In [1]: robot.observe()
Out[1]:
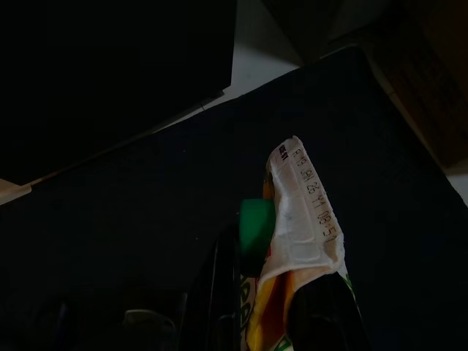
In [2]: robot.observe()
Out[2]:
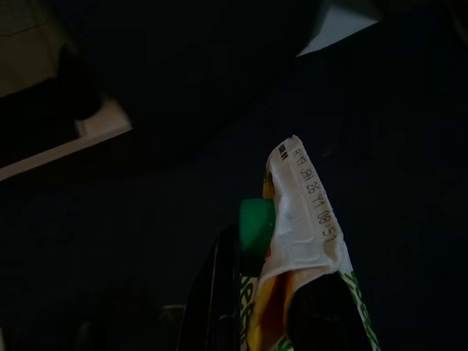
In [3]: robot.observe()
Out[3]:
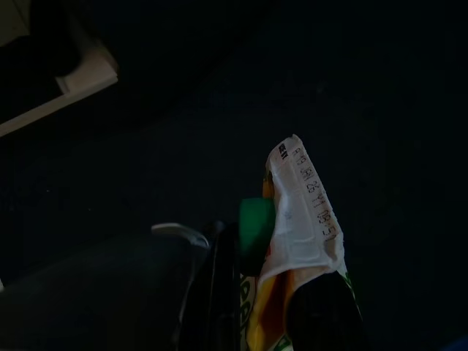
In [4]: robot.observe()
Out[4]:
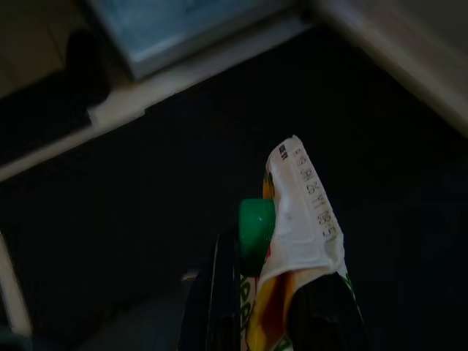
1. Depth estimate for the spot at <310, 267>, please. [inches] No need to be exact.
~3 in.
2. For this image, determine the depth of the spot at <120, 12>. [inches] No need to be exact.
~22 in.
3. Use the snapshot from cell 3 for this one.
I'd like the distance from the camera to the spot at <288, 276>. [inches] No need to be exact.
~3 in.
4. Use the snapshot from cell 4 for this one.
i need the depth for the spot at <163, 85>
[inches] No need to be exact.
~29 in.
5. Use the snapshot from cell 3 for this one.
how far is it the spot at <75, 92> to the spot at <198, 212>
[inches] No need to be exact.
~16 in.
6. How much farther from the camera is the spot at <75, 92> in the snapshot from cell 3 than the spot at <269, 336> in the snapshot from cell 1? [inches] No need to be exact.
24 in.
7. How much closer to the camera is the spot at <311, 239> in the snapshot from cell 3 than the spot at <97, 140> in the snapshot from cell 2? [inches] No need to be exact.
25 in.
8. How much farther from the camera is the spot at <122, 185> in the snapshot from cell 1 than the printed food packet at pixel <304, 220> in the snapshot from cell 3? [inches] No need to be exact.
24 in.
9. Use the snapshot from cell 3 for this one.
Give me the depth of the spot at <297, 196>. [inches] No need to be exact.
~4 in.
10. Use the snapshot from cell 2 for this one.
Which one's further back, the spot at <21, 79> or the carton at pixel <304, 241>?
The spot at <21, 79>.
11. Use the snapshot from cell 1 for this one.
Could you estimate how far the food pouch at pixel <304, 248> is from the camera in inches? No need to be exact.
~3 in.
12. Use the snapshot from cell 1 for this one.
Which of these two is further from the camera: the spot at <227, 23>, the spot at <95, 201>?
The spot at <95, 201>.
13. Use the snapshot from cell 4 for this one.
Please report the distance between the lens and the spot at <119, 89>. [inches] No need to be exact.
~29 in.
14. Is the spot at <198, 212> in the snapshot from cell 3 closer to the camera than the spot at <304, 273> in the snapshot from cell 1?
No.
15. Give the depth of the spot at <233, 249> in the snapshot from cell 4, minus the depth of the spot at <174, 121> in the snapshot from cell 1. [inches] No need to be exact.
-26 in.
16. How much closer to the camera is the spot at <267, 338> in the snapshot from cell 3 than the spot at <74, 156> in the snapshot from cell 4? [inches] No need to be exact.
25 in.
